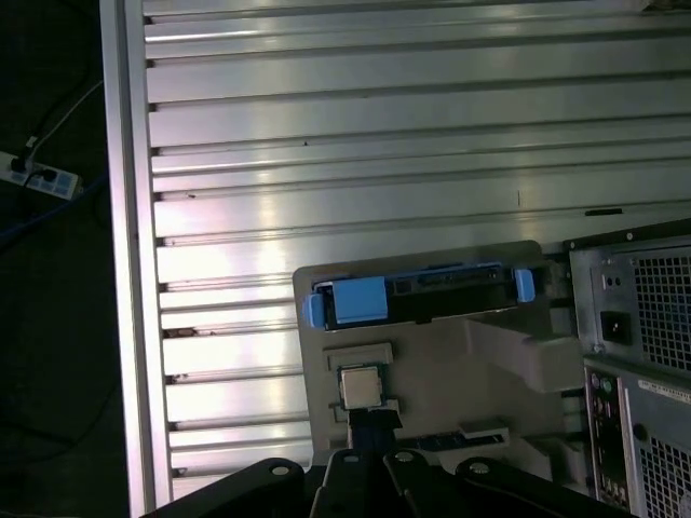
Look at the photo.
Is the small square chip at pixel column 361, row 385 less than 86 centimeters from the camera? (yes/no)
Yes.
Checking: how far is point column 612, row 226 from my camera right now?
38.4 centimeters.
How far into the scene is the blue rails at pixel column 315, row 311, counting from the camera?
20.8 centimeters.
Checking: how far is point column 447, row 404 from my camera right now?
36.5 centimeters.
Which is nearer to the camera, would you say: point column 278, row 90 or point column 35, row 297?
Point column 278, row 90.
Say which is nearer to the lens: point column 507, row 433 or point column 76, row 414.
Point column 507, row 433.
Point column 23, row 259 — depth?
117.6 centimeters.
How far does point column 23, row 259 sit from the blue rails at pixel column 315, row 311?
130.5 centimeters.
